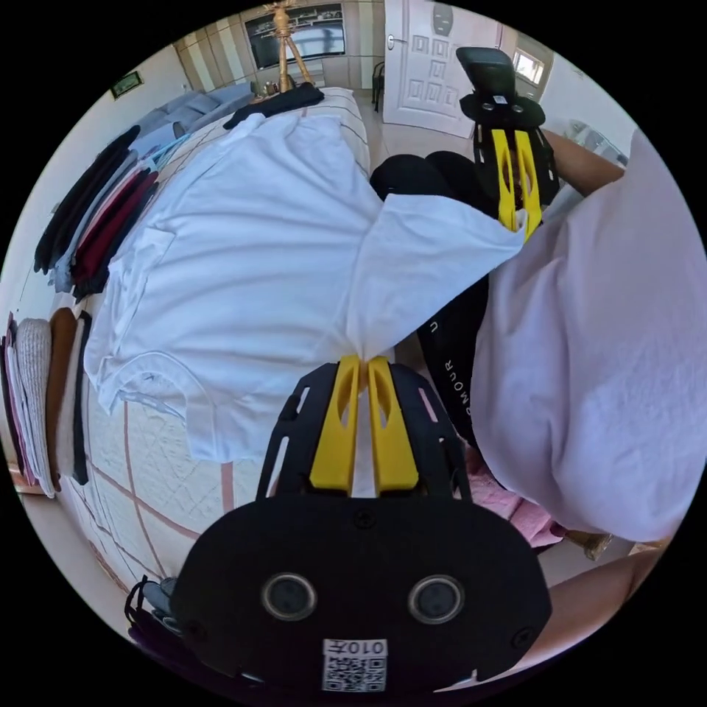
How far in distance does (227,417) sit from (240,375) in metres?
0.040

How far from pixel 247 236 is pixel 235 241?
16 millimetres

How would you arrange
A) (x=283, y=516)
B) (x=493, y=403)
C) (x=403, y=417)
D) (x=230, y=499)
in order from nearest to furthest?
(x=283, y=516)
(x=403, y=417)
(x=230, y=499)
(x=493, y=403)

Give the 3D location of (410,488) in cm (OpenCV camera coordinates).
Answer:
(1.8, 4.3, 6.0)

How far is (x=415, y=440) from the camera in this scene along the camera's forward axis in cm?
7.3

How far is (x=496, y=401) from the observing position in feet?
0.613

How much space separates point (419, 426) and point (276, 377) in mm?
132

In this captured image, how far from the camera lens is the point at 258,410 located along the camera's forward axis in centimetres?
16.4

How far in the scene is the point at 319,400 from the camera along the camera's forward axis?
9.1 centimetres

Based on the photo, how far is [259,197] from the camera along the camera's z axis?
0.208m

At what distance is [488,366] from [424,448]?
7.11 inches

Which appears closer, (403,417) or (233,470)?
(403,417)

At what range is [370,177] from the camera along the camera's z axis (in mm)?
302

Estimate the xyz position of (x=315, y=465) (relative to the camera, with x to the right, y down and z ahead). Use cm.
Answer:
(-1.4, 3.6, 6.6)

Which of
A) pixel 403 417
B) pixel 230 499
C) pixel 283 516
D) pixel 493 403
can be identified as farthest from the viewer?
pixel 493 403

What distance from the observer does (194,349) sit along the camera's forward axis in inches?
6.80

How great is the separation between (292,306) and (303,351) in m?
0.046

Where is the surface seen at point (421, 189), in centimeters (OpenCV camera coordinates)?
(10.5, -27.2, 25.2)

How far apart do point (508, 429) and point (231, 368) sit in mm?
282

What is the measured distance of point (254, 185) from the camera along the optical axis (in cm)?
21.2

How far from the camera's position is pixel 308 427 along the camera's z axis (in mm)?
79

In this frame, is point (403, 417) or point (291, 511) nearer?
point (291, 511)
